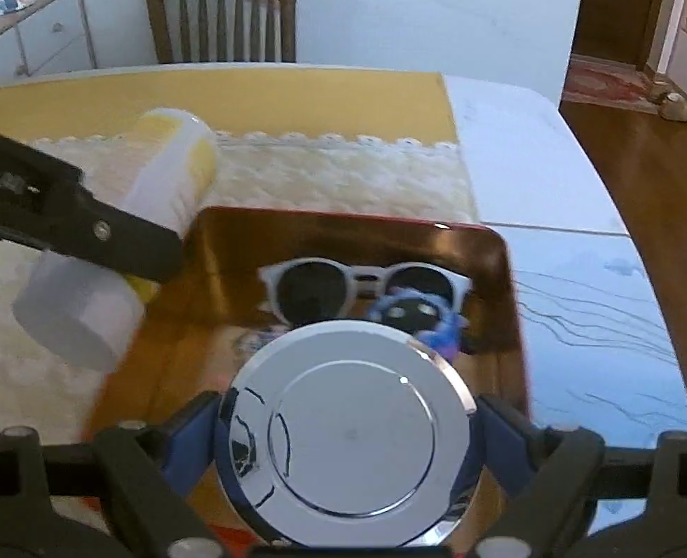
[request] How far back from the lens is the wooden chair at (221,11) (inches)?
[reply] 44.1 inches.
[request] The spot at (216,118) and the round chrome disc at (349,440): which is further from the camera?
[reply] The spot at (216,118).
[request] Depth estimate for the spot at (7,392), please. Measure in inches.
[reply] 10.6 inches.
